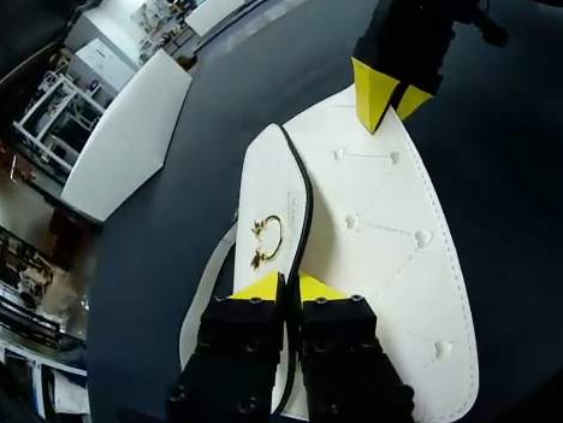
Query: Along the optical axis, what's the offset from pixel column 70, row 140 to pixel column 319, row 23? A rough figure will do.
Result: -2.15 meters
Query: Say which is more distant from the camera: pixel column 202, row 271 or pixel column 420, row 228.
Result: pixel column 202, row 271
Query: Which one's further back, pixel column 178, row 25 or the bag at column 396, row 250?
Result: pixel column 178, row 25
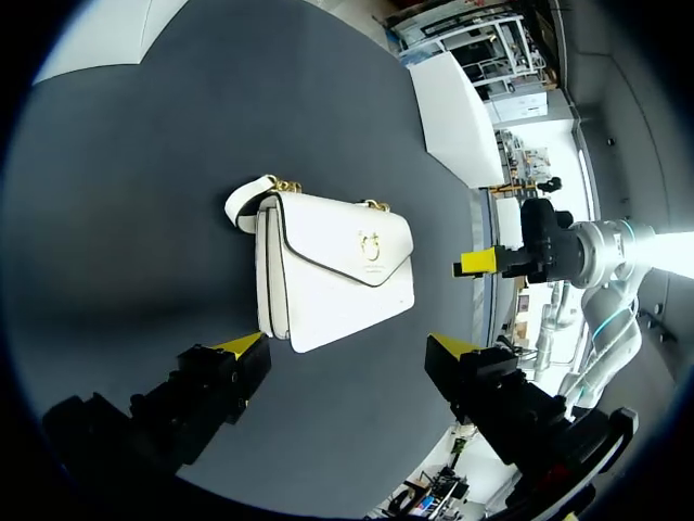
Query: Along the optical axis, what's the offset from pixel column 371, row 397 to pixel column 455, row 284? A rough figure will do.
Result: 0.26 meters
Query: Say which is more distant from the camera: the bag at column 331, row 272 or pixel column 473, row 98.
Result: pixel column 473, row 98
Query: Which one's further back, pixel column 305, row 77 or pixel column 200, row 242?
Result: pixel column 305, row 77
